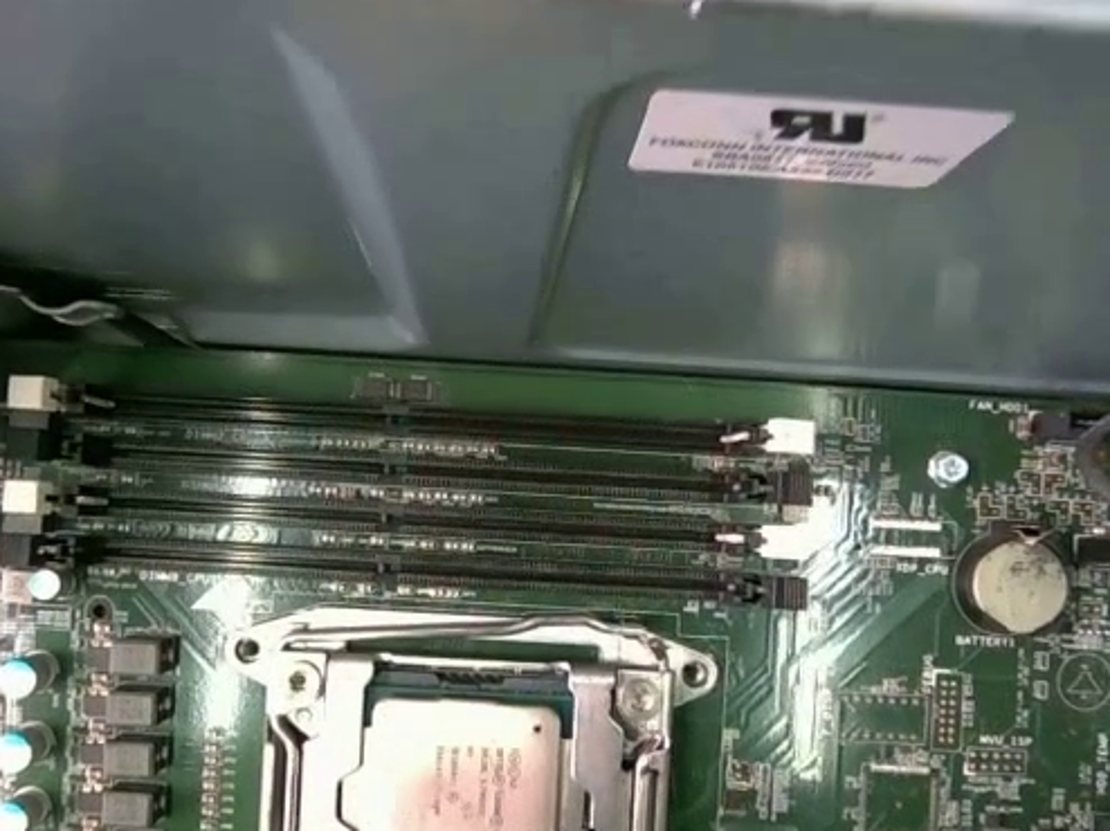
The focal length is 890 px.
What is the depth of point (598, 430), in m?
0.186
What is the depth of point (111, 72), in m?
0.080
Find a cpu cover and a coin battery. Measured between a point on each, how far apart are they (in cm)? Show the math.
Cpu cover: at (295, 724), depth ≈ 18.5 cm
Coin battery: at (1014, 580), depth ≈ 18.4 cm
Difference across the image ≈ 15.2 cm
Depth difference = 18.5 - 18.4 = 0.1 cm
Straight-line distance = √(difference across the image² + depth difference²) = √(15.2² + 0.1²) = 15.2 cm
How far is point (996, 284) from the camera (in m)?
0.121
